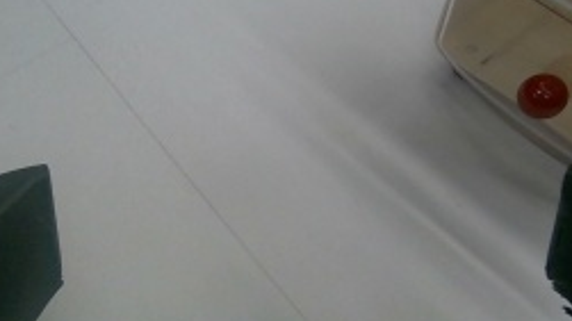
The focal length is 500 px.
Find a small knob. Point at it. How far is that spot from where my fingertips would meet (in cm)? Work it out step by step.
Where the fingertips would meet: pixel (295, 180), depth ≈ 11.2 cm
Small knob: pixel (541, 96), depth ≈ 18.6 cm
Ahead = object depth - fingertip depth = 18.6 - 11.2 = 7.4 cm
Right of the fingertips ≈ 9.8 cm
Down from the fingertips ≈ -2.7 cm
Total distance = √(ahead² + right² + down²) = √(7.4² + 9.8² + (-2.7)²) = 12.6 cm
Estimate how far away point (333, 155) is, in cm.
24.4
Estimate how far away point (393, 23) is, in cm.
29.0
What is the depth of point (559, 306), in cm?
19.8
